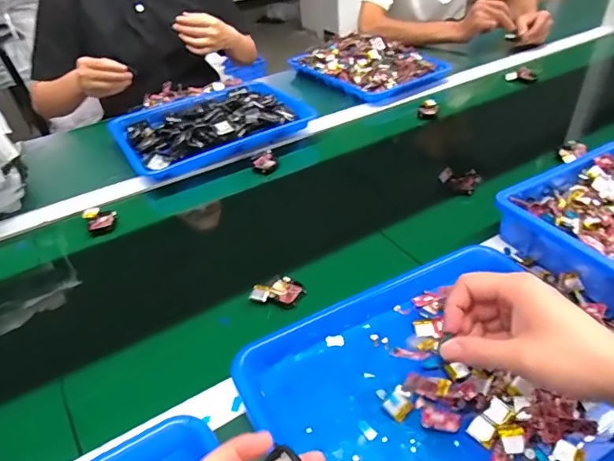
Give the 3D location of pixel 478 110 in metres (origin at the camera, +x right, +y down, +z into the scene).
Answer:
(0.496, -0.345, 1.311)

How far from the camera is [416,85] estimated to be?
3.042ft

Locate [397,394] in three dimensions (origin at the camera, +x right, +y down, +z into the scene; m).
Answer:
(0.081, 0.146, 0.405)

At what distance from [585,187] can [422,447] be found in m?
0.39

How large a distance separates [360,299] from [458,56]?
811mm

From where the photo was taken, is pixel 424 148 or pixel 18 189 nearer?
pixel 18 189

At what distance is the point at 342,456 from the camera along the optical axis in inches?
14.72

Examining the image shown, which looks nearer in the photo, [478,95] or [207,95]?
[207,95]

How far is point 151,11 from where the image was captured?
102.4cm

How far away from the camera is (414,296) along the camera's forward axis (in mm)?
510

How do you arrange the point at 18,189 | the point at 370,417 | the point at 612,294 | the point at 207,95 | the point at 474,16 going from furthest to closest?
the point at 474,16
the point at 207,95
the point at 18,189
the point at 612,294
the point at 370,417

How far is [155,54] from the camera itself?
1039 mm

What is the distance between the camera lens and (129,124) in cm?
82.9

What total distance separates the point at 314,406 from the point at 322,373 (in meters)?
0.03

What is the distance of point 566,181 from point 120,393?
0.62m

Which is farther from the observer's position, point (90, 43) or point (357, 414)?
point (90, 43)

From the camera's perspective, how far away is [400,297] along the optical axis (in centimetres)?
50.7

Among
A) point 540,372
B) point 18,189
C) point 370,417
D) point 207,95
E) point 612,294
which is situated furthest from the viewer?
point 207,95

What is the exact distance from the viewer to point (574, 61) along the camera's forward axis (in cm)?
117.1

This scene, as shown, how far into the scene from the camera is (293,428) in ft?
1.29

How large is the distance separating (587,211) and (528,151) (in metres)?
0.96

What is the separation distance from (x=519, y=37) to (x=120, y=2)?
91.4 centimetres

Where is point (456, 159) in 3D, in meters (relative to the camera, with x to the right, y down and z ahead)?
(0.473, -0.223, 1.435)
